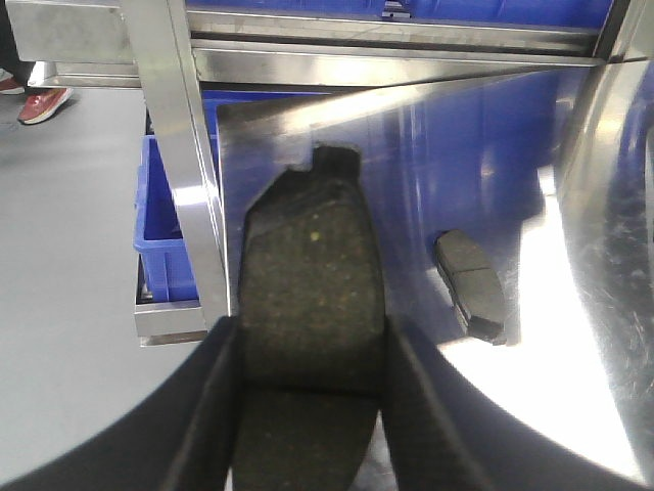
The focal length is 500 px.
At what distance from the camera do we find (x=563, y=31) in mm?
718

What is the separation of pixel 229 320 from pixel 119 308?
1479mm

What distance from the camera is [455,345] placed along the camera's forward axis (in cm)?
35.7

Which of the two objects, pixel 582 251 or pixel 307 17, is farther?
pixel 307 17

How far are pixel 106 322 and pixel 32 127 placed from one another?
4.023ft

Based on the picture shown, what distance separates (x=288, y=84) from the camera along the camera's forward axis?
63.6cm

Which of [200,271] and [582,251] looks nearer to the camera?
[582,251]

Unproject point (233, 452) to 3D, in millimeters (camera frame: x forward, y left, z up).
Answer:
(109, 17, -49)

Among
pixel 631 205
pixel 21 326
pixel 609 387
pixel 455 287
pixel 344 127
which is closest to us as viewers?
pixel 609 387

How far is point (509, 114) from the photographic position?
1.953ft

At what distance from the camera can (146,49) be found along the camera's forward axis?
0.551 m

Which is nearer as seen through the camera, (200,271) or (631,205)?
(631,205)

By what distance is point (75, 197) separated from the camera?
6.057ft

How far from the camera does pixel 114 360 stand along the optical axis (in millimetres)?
1335

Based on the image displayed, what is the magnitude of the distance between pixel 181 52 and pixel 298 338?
0.525 m

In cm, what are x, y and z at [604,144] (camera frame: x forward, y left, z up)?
(54.7, -31.3, 8.6)

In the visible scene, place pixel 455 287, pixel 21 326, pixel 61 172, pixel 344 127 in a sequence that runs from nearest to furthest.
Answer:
pixel 455 287 → pixel 344 127 → pixel 21 326 → pixel 61 172

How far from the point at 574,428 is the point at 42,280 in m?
1.591

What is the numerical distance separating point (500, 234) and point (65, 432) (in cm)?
115.8

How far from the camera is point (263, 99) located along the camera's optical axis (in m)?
0.635

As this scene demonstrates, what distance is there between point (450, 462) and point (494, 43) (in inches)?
28.83

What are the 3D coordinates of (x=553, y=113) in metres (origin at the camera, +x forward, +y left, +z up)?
(0.597, -0.282, 0.131)

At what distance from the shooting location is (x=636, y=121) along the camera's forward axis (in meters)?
0.582
